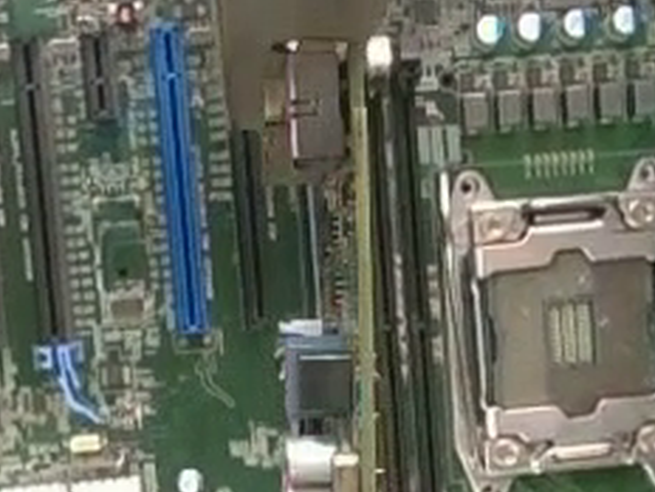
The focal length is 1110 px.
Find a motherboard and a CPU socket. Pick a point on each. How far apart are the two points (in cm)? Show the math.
Motherboard: pixel (77, 272), depth ~ 34.4 cm
CPU socket: pixel (568, 287), depth ~ 34.7 cm
Difference across the image ~ 15.3 cm
Depth difference = 34.7 - 34.4 = 0.3 cm
Distance = sqrt(difference across the image**2 + depth difference**2) = sqrt(15.3**2 + 0.3**2) = 15.3 cm
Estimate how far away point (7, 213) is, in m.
0.342
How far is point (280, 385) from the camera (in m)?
0.349
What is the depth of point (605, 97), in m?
0.342
